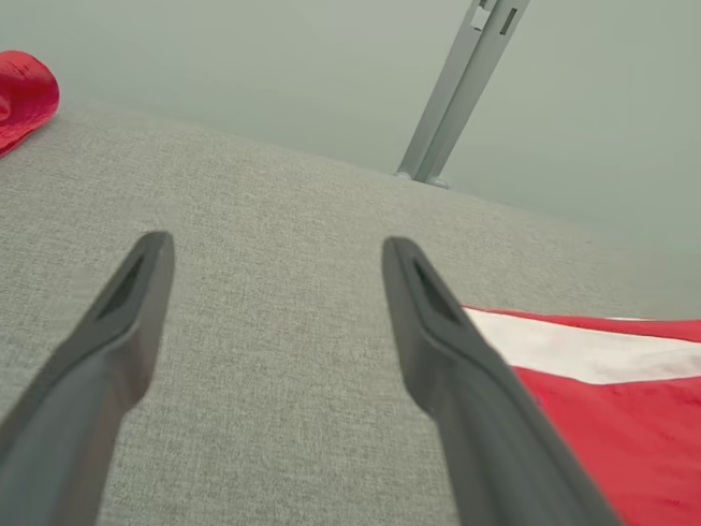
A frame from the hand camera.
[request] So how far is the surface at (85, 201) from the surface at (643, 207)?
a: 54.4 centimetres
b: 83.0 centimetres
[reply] b: 83.0 centimetres
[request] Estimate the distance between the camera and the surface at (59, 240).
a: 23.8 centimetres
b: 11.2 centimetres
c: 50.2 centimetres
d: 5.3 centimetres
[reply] a: 23.8 centimetres
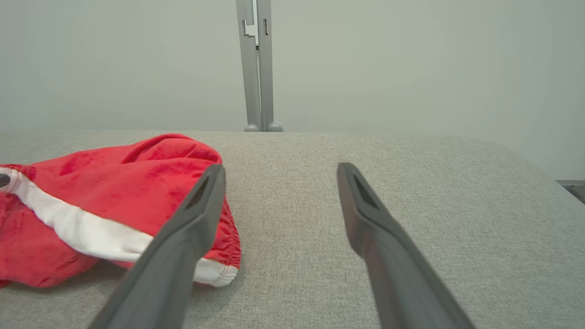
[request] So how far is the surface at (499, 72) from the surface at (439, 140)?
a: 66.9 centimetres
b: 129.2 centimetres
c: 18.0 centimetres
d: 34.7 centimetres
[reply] d: 34.7 centimetres
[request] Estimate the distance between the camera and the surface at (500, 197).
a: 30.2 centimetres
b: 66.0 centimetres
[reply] a: 30.2 centimetres
